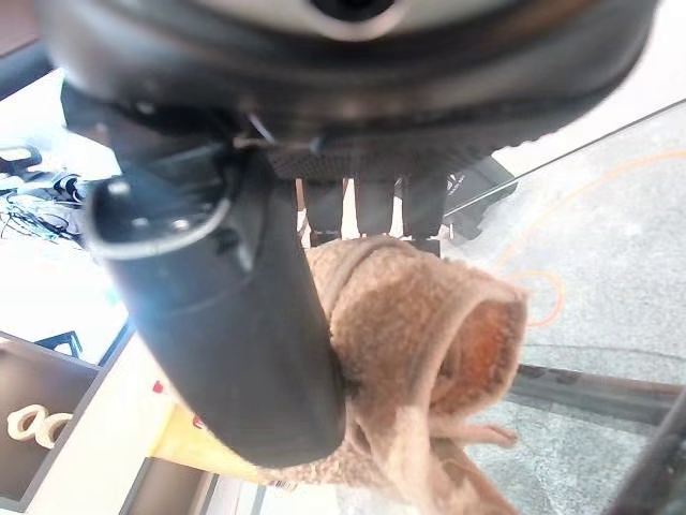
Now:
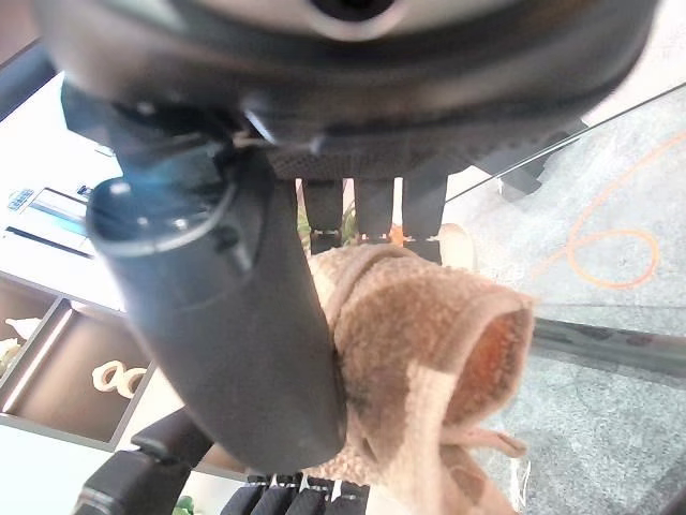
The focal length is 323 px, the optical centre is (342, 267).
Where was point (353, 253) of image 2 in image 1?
moved
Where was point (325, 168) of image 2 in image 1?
on the gripper
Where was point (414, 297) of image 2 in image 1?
moved
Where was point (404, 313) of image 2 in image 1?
moved
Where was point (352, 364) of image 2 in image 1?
moved
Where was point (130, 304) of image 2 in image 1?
on the gripper
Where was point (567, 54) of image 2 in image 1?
on the gripper
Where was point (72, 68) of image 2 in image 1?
on the gripper
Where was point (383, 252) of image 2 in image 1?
moved
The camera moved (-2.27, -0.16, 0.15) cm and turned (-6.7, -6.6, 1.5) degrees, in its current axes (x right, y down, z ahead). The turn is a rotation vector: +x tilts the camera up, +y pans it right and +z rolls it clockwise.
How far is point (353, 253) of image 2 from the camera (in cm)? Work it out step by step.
In image 1: it moved, so can't triangulate
Depth by eye ~ 9.8 cm
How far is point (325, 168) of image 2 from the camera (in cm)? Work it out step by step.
In image 1: it moves with the camera, so can't triangulate
Depth by eye ~ 6.6 cm
